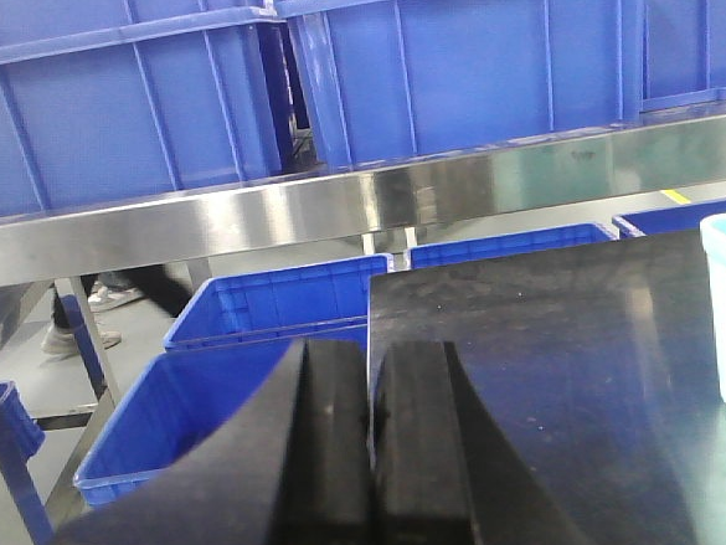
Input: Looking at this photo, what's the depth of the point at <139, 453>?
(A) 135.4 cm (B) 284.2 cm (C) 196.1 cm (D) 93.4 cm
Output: D
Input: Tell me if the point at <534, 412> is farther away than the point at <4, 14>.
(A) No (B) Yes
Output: A
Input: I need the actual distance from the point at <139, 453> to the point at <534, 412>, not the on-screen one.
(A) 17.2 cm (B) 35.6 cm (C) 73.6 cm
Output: C
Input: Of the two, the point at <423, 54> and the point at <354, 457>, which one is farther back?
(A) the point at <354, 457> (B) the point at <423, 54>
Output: B
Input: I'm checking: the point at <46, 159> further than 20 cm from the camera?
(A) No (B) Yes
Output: B
